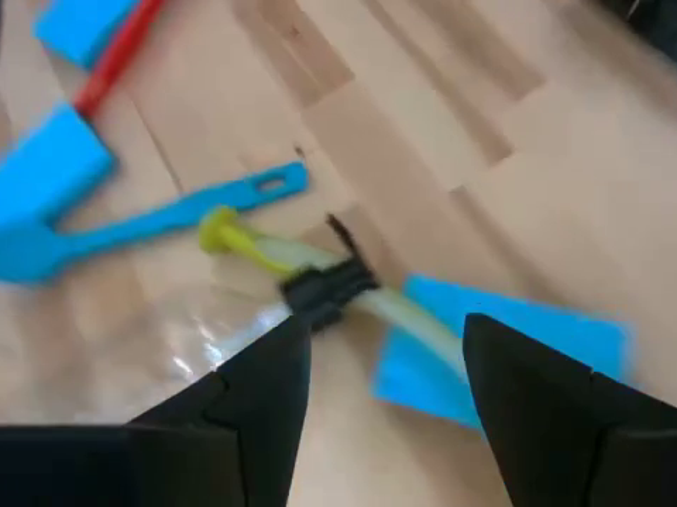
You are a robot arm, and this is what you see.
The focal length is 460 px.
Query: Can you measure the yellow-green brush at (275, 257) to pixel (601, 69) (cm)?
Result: 21.4 centimetres.
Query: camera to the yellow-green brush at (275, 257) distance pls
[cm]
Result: 25.2 centimetres.
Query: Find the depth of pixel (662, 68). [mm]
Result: 250 millimetres.
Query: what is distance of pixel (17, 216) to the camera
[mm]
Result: 292 millimetres.
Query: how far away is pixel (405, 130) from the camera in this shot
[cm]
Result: 27.1 centimetres.
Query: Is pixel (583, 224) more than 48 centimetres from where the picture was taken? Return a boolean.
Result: False
